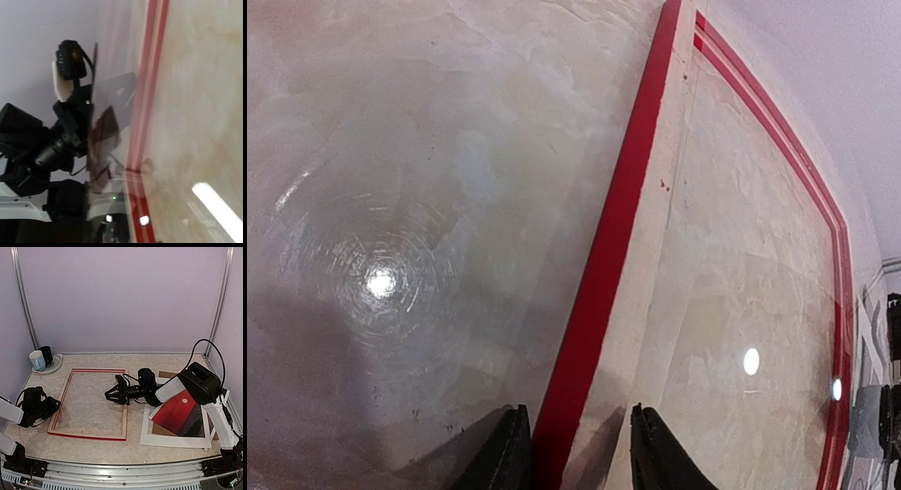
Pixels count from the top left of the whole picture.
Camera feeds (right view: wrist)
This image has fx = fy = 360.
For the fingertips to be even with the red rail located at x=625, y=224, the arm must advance 5.4 cm.
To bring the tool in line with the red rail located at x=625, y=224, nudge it right.
